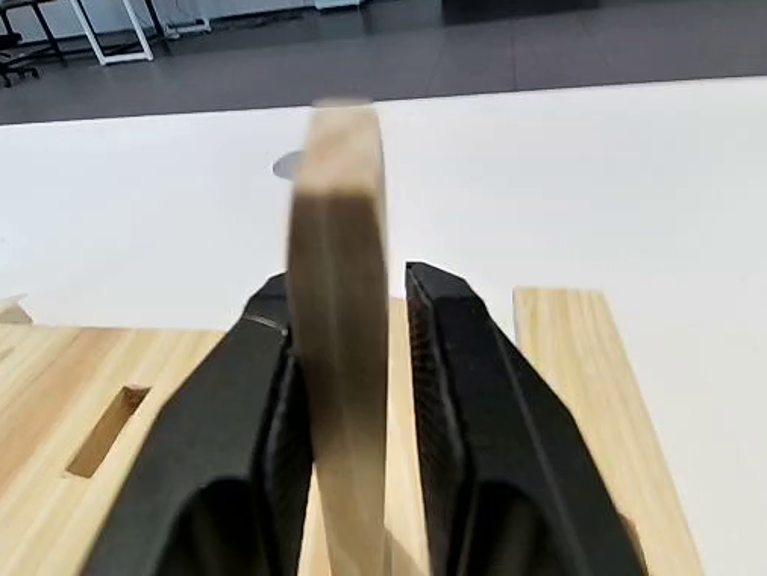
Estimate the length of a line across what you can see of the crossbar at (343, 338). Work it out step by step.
Actual size ≈ 1.4 cm
Endpoints: (293, 338), (388, 338)
Size in the image = 388 − 293 = 95 px
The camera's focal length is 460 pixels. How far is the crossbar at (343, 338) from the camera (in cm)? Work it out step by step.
Distance from the camera = focal length × actual size / size in the image = 460 × 1.4 / 95 = 6.8 cm
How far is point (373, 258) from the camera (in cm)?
6.4
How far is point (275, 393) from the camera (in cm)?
6.1
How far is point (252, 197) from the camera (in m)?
0.350
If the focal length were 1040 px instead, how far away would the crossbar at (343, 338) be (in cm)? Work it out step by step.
Distance from the camera = focal length × actual size / size in the image = 1040 × 1.4 / 95 = 15.3 cm
